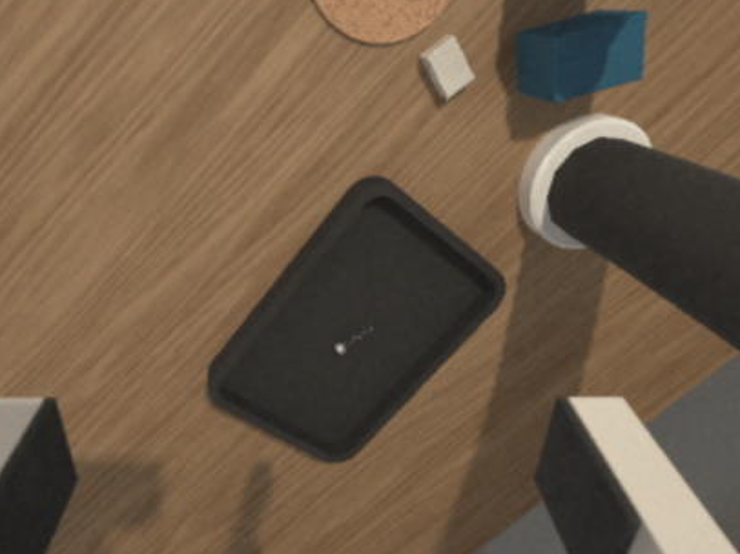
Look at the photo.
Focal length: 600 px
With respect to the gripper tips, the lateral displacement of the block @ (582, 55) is 16 cm right.
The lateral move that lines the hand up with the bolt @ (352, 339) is 4 cm right.
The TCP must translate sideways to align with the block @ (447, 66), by 9 cm right.
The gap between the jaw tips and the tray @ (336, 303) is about 32 cm.
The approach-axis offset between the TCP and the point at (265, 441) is 28 cm.
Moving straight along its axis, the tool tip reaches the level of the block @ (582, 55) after 28 cm.
